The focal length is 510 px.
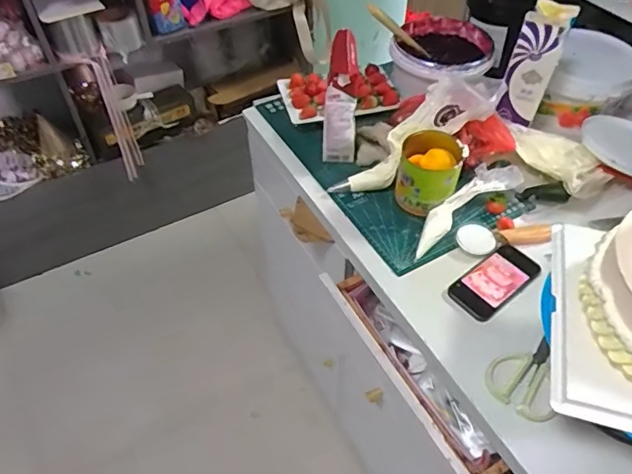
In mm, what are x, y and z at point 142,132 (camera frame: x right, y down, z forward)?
(-565, -339, 1669)

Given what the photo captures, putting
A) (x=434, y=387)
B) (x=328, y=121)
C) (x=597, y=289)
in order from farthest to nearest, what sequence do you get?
(x=328, y=121) > (x=434, y=387) > (x=597, y=289)

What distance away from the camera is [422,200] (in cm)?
84.4

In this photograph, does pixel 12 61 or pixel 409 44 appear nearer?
pixel 409 44

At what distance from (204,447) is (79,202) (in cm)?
87.9

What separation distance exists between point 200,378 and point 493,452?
48.16 inches

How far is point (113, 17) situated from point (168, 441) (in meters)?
1.290

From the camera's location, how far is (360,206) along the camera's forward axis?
91.6 centimetres

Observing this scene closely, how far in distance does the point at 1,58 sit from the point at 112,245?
28.41 inches

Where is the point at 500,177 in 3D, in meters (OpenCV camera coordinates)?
(0.310, -0.100, 0.863)

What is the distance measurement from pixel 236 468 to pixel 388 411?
496 mm

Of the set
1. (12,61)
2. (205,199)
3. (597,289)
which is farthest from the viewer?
(205,199)

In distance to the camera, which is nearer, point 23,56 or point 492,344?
point 492,344

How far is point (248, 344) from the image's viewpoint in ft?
5.786

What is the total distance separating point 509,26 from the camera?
1.054 m

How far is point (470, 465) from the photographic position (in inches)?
26.99

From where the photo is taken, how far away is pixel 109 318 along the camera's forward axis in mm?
1825

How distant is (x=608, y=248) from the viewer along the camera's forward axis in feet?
1.851

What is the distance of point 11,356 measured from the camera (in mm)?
1725

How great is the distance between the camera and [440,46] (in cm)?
115.6

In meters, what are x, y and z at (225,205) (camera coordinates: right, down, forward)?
(-0.359, -0.126, 2.044)

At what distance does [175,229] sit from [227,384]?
2.064ft

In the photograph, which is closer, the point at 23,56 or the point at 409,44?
the point at 409,44
